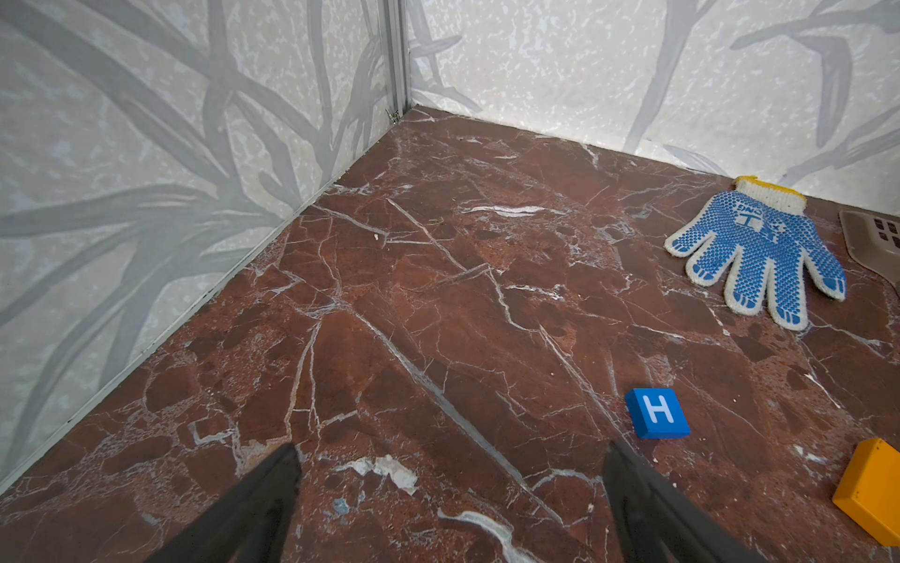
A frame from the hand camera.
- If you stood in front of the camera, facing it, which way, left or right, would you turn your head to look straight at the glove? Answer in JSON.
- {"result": "left"}
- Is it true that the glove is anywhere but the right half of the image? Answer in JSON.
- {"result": "no"}
